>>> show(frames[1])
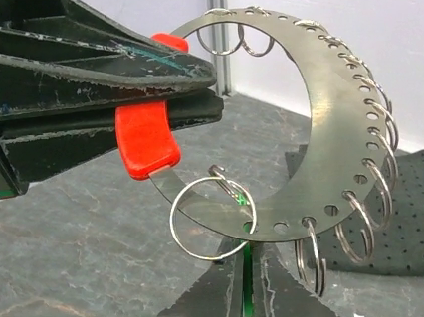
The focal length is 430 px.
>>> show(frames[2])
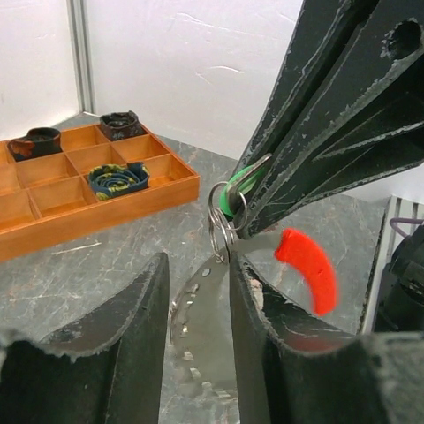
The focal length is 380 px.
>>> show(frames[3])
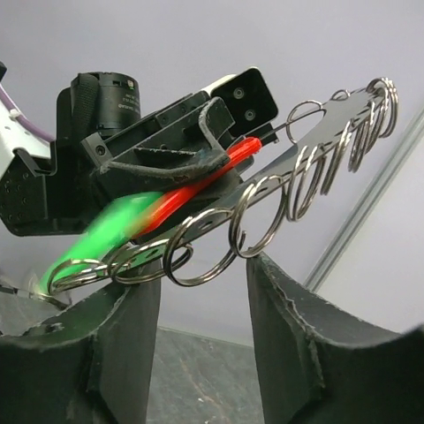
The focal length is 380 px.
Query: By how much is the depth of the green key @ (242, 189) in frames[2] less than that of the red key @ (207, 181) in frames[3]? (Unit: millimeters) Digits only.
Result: 27
